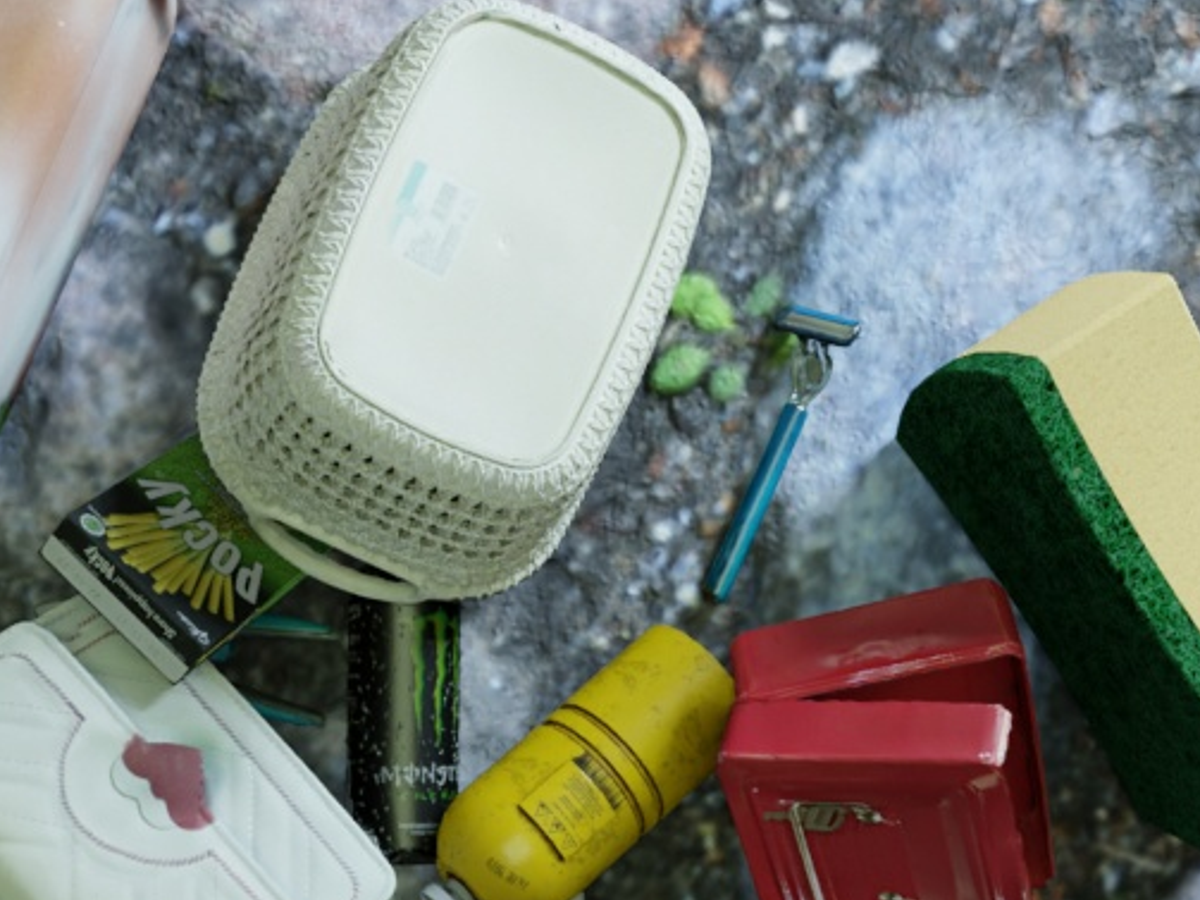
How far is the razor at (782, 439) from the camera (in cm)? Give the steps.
Opposite edges: (840, 316), (701, 599)
True size across the line of sight ~ 14.8 cm
Size in the image = sqrt((840 - 701)**2 + (599 - 316)**2) = 315 px
Focal length ~ 2190 px
Distance = focal length * true size / size in the image = 2190 * 14.8 / 315 = 102.9 cm
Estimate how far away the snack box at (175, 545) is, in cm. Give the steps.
Opposite edges: (111, 487), (230, 641)
True size across the line of sight ~ 8.7 cm
Size in the image = sqrt((230 - 111)**2 + (641 - 487)**2) = 195 px
Distance = focal length * true size / size in the image = 2190 * 8.7 / 195 = 97.7 cm
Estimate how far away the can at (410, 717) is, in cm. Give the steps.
Opposite edges: (402, 606), (402, 866)
True size across the line of sight ~ 12.0 cm
Size in the image = 866 - 606 = 260 px
Distance = focal length * true size / size in the image = 2190 * 12.0 / 260 = 101.1 cm
